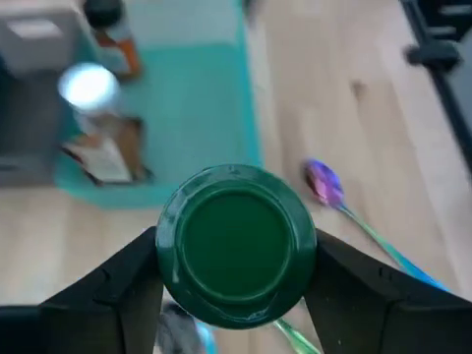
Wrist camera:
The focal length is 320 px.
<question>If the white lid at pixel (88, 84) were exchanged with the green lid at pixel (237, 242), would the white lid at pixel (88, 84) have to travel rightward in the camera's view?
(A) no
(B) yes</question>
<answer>(B) yes</answer>
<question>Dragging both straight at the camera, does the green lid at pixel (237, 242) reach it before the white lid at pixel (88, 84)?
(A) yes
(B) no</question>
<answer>(A) yes</answer>
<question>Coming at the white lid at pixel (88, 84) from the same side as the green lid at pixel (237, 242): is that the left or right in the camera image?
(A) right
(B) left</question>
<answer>(A) right</answer>
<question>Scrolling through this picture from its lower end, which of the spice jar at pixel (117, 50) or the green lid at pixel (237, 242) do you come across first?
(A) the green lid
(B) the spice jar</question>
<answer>(A) the green lid</answer>
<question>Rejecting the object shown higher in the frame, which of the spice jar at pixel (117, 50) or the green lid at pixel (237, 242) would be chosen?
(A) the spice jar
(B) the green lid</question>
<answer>(B) the green lid</answer>
